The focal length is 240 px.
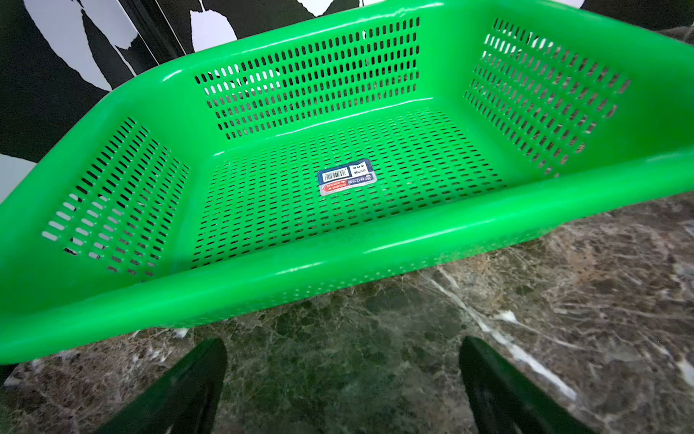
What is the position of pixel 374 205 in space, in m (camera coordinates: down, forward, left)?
(-0.005, 0.217, -0.029)

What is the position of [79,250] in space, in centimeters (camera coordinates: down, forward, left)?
(2.3, 15.3, 16.5)

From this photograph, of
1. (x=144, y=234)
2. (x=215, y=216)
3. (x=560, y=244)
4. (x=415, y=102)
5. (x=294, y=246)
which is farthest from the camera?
(x=415, y=102)

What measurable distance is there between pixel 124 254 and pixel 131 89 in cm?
14.7

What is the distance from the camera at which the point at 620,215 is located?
17.7 cm

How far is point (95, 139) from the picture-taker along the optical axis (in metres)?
0.183

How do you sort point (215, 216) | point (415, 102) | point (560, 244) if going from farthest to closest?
point (415, 102), point (215, 216), point (560, 244)

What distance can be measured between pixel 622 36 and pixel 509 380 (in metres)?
0.190

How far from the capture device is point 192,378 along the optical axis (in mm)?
77

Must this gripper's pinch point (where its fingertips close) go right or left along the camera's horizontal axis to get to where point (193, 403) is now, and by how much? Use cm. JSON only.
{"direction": "left", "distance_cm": 4.9}

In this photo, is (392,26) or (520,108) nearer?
(520,108)

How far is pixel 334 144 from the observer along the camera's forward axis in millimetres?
280

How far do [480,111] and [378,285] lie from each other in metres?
0.201

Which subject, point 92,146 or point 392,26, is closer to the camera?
point 92,146

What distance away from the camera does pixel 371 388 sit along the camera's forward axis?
13.9 cm

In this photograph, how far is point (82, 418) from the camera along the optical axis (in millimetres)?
153

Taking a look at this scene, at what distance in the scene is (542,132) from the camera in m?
0.188

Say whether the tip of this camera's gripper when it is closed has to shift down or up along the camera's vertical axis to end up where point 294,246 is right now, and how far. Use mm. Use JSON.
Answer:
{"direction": "up", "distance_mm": 38}

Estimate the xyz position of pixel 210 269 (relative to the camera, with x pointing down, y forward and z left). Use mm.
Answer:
(21, 94, 51)

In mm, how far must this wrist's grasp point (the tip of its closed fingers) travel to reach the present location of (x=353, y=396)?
64

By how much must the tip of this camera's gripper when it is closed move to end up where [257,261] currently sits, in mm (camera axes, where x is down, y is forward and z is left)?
(-32, -3, 32)

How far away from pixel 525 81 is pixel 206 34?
40.8 centimetres

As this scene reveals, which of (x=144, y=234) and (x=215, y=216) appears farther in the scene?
(x=215, y=216)

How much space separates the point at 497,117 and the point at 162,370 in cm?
33.1

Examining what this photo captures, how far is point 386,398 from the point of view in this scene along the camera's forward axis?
13.5cm

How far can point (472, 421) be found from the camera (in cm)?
12.3
